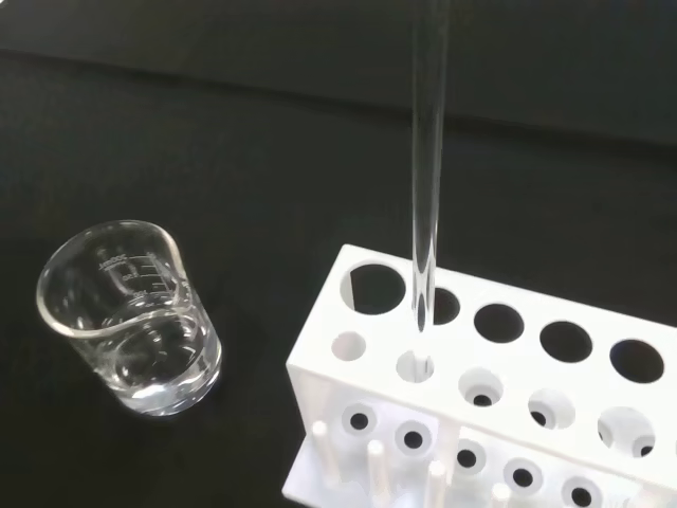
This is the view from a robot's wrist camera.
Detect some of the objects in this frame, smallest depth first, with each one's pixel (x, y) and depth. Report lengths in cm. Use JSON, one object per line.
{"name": "white plastic test tube rack", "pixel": [525, 398], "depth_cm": 27.0}
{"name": "clear glass beaker", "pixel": [121, 293], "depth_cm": 36.5}

